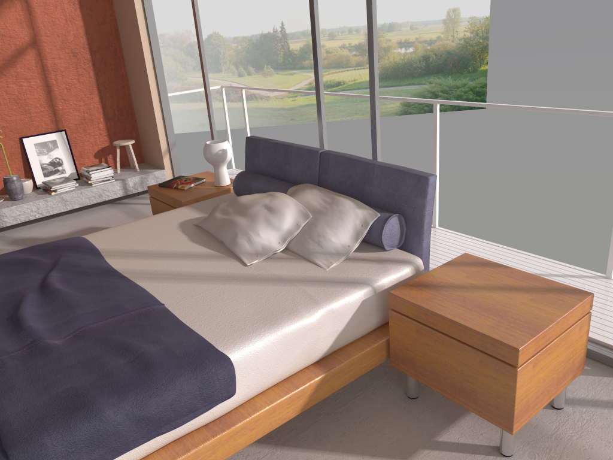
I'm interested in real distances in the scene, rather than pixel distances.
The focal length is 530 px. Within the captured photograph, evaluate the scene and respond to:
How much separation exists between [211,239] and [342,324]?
3.57ft

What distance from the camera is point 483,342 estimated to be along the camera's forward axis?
78.3 inches

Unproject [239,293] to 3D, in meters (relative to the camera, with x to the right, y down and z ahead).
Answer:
(-0.31, 0.29, 2.43)

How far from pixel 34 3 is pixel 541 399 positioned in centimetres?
570

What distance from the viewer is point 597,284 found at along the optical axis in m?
3.22

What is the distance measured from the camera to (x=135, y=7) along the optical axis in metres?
5.40

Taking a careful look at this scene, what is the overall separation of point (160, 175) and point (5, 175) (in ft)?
5.10

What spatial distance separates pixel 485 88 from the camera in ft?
72.4

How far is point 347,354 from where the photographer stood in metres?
2.36

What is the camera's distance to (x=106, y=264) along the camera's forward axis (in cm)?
286

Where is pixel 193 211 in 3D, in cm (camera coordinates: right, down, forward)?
(-77, -13, 360)

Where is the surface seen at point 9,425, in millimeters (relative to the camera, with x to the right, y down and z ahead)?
(-932, 614, 1669)

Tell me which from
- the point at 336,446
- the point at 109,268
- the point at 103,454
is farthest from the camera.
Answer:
the point at 109,268

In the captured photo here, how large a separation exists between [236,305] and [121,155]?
4510 mm

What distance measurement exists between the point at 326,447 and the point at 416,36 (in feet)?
70.3

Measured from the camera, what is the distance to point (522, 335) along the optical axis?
195 cm

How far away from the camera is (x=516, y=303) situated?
2.16 meters

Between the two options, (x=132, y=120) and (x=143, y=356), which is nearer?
(x=143, y=356)

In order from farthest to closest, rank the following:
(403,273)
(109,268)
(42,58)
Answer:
(42,58)
(109,268)
(403,273)

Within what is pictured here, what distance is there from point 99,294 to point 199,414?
0.89m

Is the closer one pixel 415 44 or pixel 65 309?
pixel 65 309

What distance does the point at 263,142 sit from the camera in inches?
145

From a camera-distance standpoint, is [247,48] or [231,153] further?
[247,48]
